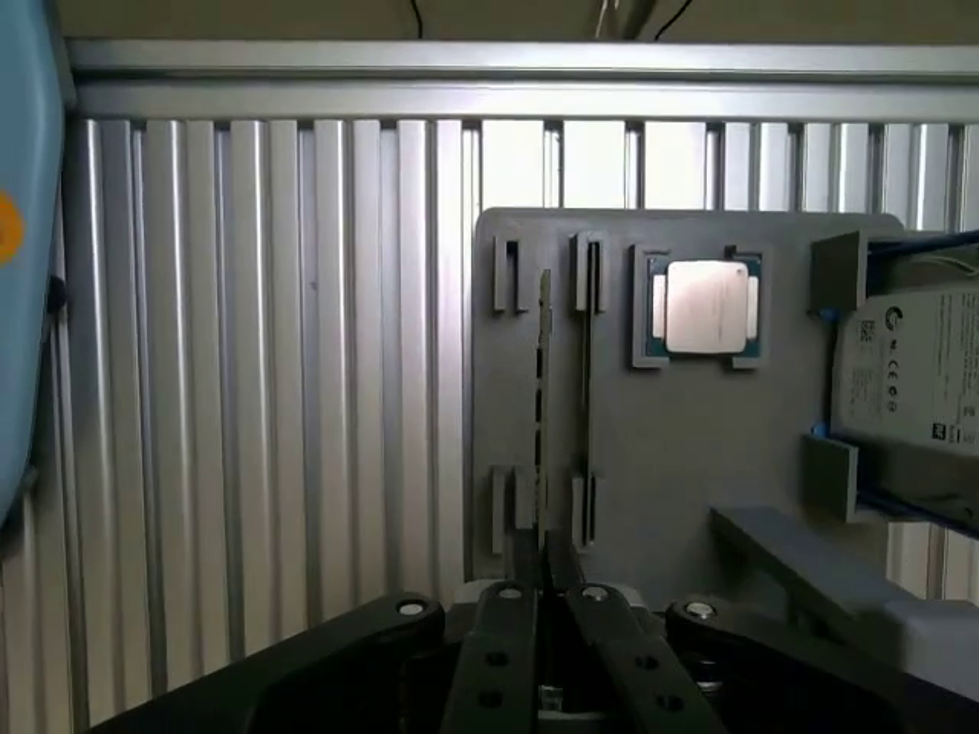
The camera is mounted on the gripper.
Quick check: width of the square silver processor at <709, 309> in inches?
1.7
